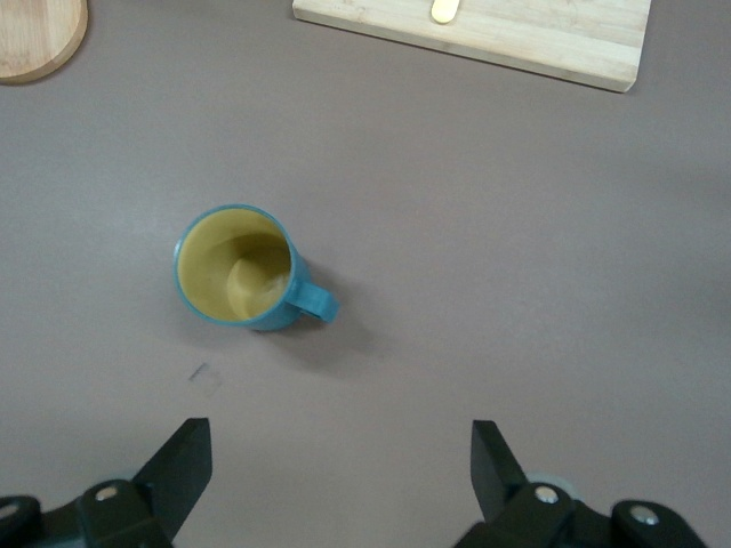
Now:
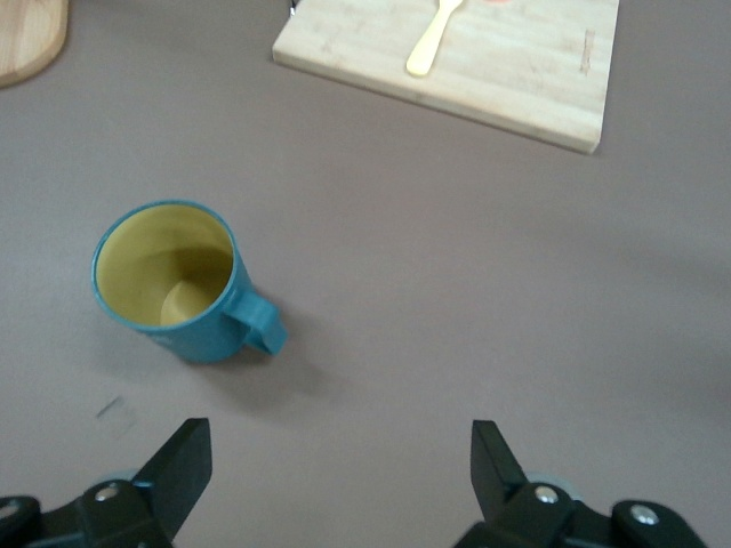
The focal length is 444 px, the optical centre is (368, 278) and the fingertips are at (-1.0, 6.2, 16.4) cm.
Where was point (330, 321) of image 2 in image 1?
[374, 285]
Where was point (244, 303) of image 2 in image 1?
[304, 292]
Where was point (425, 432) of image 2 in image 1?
[463, 379]
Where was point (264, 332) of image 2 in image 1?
[322, 314]
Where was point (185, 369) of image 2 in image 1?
[255, 336]
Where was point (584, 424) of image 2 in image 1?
[604, 363]
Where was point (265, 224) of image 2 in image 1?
[306, 196]
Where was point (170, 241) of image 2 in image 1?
[229, 234]
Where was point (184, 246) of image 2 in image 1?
[240, 234]
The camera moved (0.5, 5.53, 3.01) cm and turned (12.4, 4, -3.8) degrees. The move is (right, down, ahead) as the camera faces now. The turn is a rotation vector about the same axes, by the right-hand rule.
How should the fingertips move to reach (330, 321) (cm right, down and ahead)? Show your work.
Match in image 1: (374, 285)
Lens distortion: small
Without the rotation = (374, 285) rotated by (-12.4, -4, 3.8) degrees = (339, 382)
Disparity in y = 382 - 321 = 61 px
Pixels from centre = 382 - 278 = 104 px
Depth = (focal length * move down - pixels from centre * move ahead) / disparity = (444 * 5.53 - 104 * 3.01) / 61 = (2455.32 - 313.04) / 61 = 2142.28 / 61 = 35.1 cm
Right of the camera = (x - centre x) * depth / focal length = (330 - 368) * 35.1 / 444 = -3.0 cm
Down from the camera = (y - centre y) * depth / focal length = (321 - 278) * 35.1 / 444 = 3.4 cm
Offset = (right, down, depth) - fingertips = (-3.0, 3.4, 35.1) - (-1.0, 6.2, 16.4) = (-2.0, -2.8, 18.7) cm
If I closed now, would that point be between the fingertips? no
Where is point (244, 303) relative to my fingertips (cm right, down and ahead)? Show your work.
Match in image 1: (304, 292)
Lens distortion: small
Without the rotation = (304, 292) rotated by (-12.4, -4, 3.8) degrees = (265, 386)
Disparity in y = 386 - 303 = 83 px
Pixels from centre = 386 - 278 = 108 px
Depth = (focal length * move down - pixels from centre * move ahead) / disparity = (444 * 5.53 - 108 * 3.01) / 83 = (2455.32 - 325.08) / 83 = 2130.24 / 83 = 25.7 cm
Right of the camera = (x - centre x) * depth / focal length = (244 - 368) * 25.7 / 444 = -7.2 cm
Down from the camera = (y - centre y) * depth / focal length = (303 - 278) * 25.7 / 444 = 1.4 cm
Offset = (right, down, depth) - fingertips = (-7.2, 1.4, 25.7) - (-1.0, 6.2, 16.4) = (-6.2, -4.8, 9.3) cm
If I closed now, would that point be between the fingertips? no
